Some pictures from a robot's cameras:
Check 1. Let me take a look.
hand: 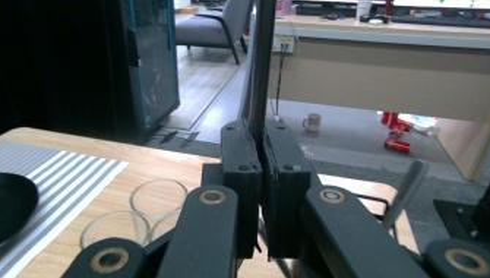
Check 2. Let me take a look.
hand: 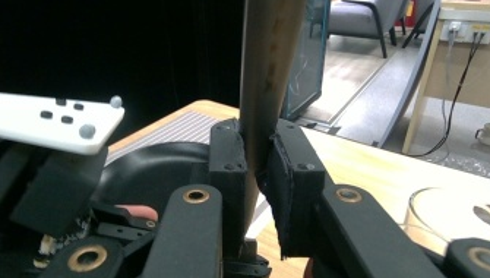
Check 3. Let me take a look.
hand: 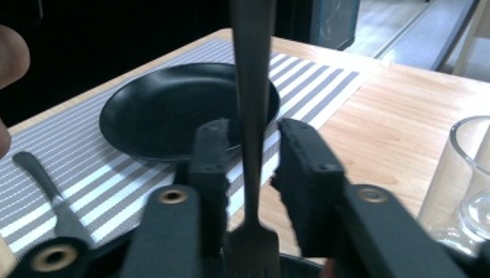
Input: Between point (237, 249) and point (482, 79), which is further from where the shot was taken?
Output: Point (482, 79).
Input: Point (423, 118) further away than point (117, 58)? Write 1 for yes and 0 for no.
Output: 0
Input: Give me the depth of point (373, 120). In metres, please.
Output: 0.37 meters.
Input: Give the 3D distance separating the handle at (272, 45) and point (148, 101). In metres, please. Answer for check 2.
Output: 1.48 meters.
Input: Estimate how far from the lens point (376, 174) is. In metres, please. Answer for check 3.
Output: 0.31 meters.
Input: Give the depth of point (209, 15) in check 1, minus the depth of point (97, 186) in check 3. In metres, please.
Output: 3.05 meters.
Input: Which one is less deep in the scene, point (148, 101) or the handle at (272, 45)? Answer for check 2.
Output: The handle at (272, 45).
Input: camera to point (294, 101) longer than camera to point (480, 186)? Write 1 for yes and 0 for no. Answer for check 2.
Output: 1
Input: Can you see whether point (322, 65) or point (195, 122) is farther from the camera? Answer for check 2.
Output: Point (322, 65).
